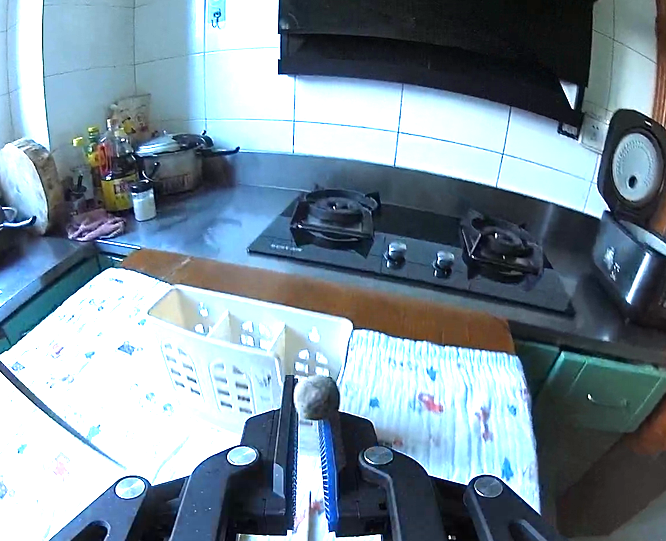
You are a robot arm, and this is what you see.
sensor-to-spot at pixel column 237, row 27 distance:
0.936 metres
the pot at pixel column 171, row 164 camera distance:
0.997 metres
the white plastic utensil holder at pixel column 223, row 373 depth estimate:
0.307 metres
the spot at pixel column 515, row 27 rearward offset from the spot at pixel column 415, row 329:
0.140 metres
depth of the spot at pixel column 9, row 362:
0.373 metres
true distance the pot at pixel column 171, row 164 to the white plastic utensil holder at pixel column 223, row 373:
0.904 metres
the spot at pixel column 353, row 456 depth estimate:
0.077 metres
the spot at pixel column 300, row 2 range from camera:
0.791 metres
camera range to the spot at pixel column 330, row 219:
0.878 metres
